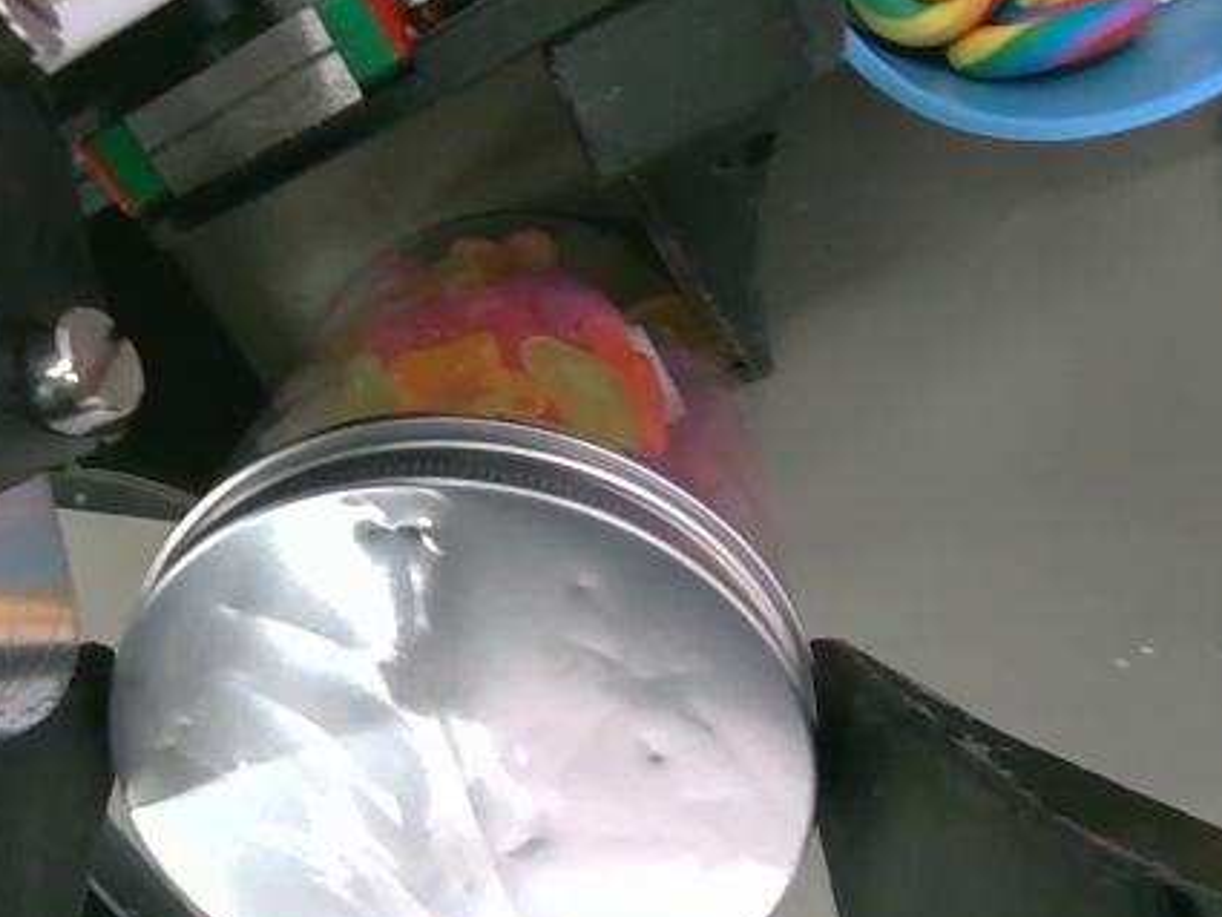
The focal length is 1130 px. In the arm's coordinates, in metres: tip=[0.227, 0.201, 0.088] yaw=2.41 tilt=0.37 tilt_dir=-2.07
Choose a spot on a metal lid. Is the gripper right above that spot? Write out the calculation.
Metal lid: at (464, 740)
Spot straight below the gripper: (457, 659)
Offset right in the picture: about 0.003 m
Offset up in the picture: about 0.007 m (measured parallel to the ground, though from here the point appears below the landing spot)
Picture right, in the arm's axes = (cos(yaw), sin(yaw)) = (cos(2.41), sin(2.41)) = (-0.744, 0.668)
Picture up, in the arm's axes = (-sin(yaw), cos(yaw)) = (-0.668, -0.744)
Move = offset right * picture right + offset up * picture up = 0.003 * (-0.744, 0.668) + 0.007 * (-0.668, -0.744) = (-0.007, -0.003) m
Target = tip + move = (0.227, 0.201) + (-0.007, -0.003) = (0.220, 0.198) m
Length of the move = sqrt((-0.007)^2 + (-0.003)^2) = 0.008 m
Lined up (within 0.02 m)? 0.008 < 0.02, so yes
